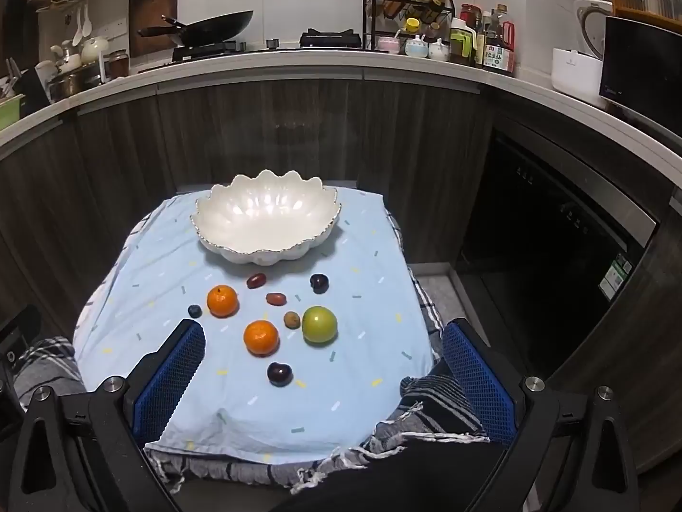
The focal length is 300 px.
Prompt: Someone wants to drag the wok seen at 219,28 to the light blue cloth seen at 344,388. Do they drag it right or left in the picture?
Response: right

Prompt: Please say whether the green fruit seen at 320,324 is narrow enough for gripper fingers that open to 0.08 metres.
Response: yes

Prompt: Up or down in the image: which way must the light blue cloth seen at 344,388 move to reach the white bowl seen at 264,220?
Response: up

